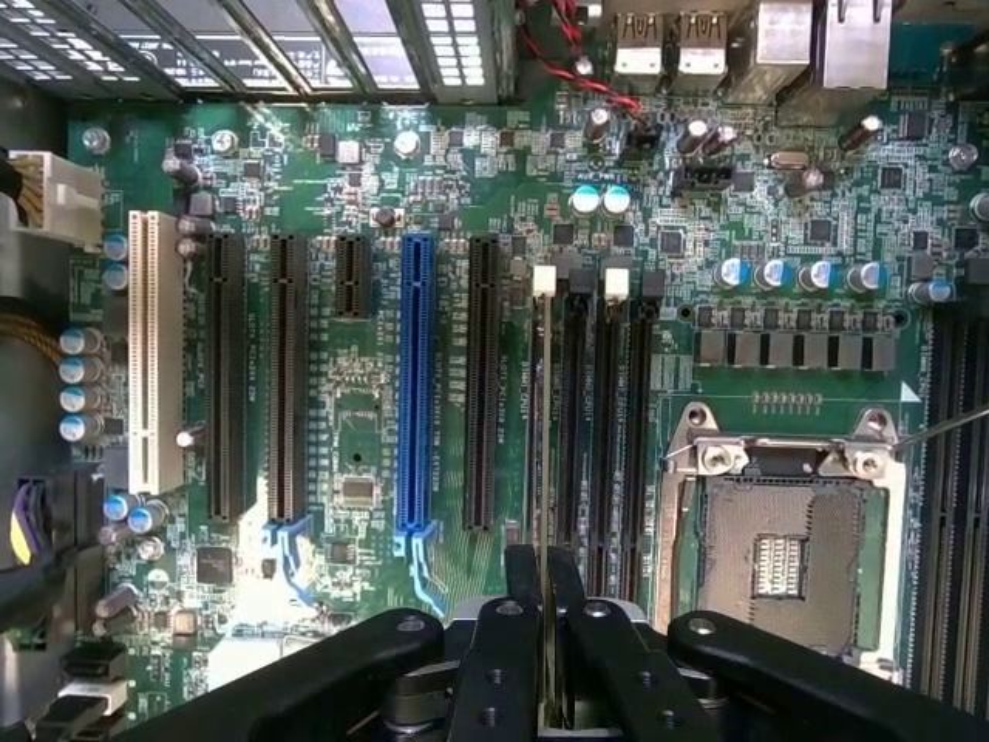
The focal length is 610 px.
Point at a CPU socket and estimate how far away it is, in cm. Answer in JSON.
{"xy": [782, 541], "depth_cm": 19.1}
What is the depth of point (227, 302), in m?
0.186
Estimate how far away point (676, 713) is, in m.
0.075
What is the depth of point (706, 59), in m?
0.170
